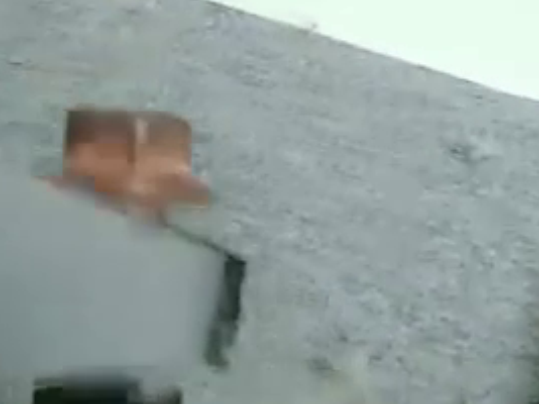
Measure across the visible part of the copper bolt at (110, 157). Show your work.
Real span ≈ 1.4 cm
Endpoints: (62, 150), (192, 171)
Span in pixels = √((192 − 62)² + (171 − 150)²) = 132 px
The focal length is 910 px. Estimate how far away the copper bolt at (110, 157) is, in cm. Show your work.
Depth = focal length × real span ÷ span in pixels = 910 × 1.4 ÷ 132 = 9.7 cm
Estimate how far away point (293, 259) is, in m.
0.338
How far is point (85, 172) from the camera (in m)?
0.096
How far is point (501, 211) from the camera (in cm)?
37.8
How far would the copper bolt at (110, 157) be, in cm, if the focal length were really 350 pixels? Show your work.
Depth = focal length × real span ÷ span in pixels = 350 × 1.4 ÷ 132 = 3.7 cm
